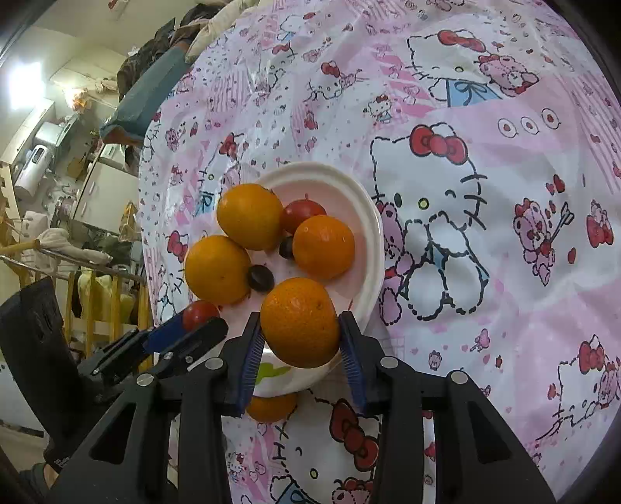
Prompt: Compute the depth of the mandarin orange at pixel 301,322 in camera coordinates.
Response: 3.8 inches.

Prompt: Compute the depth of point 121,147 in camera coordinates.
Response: 73.1 inches.

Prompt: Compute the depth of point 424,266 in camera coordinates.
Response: 5.1 inches.

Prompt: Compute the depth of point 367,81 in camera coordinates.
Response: 7.4 inches.

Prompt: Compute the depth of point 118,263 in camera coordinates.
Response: 68.5 inches.

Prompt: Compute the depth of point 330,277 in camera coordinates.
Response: 6.4 inches.

